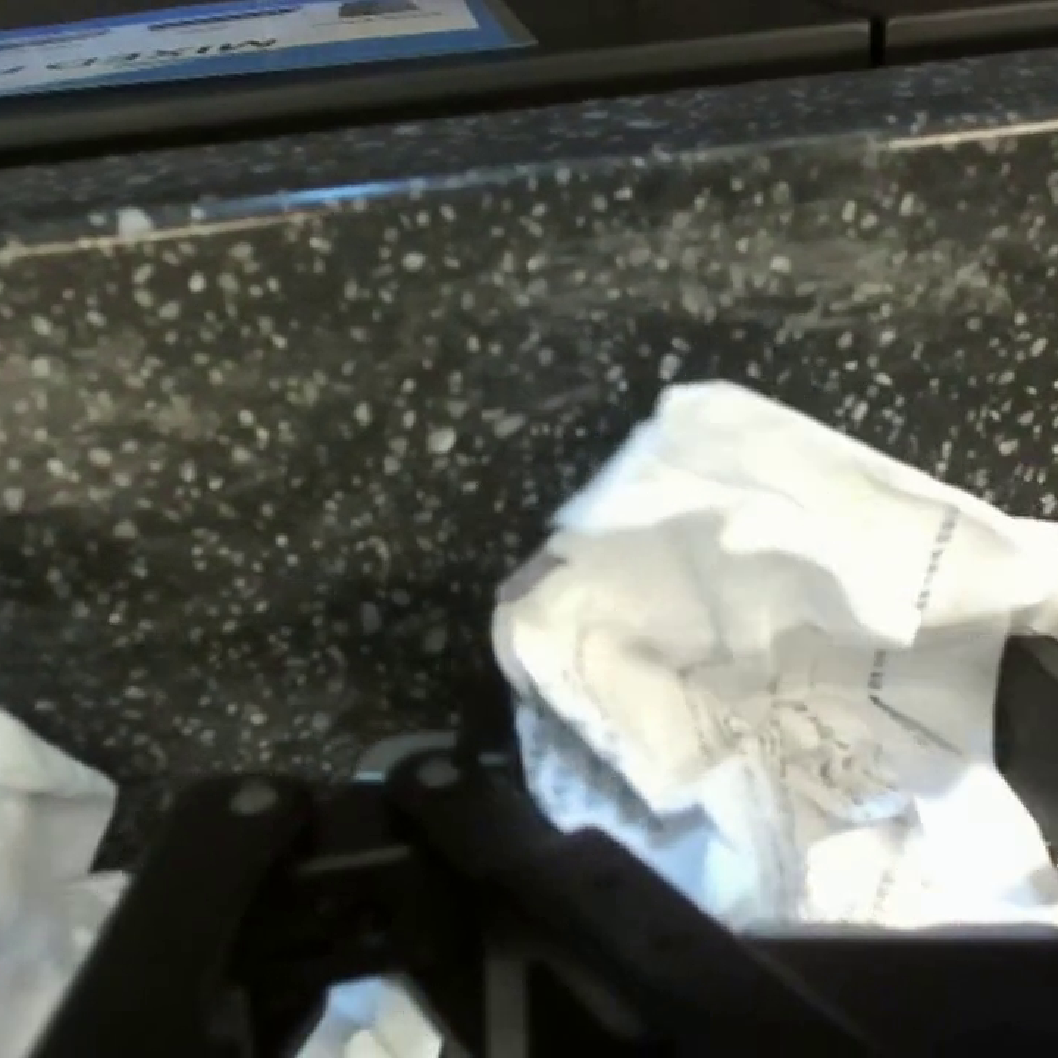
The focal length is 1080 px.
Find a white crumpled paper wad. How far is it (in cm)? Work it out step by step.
Position in the image: (788, 634)
Edge pixels: (493, 630), (993, 680)
Size in pixels = √((993 - 493)² + (680 - 630)²) = 502 px
True size ≈ 7.0 cm
Distance from the camera = focal length · true size / size in pixels = 1080 · 7.0 / 502 = 15.1 cm
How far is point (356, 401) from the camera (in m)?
0.136
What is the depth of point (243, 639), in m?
0.152
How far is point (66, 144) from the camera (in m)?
0.279
